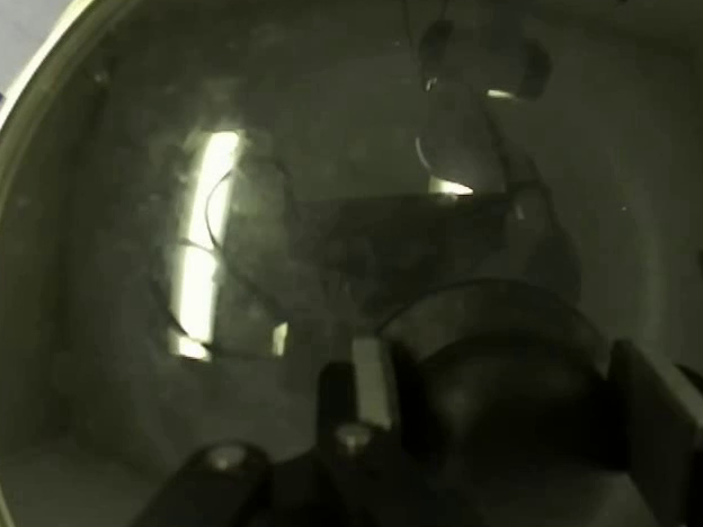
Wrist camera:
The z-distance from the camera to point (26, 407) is 21.6cm.
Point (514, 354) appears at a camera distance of 15.7cm.
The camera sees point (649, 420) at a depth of 15.0cm.
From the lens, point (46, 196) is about 20.0cm away.
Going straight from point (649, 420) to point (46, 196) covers 14.5cm.
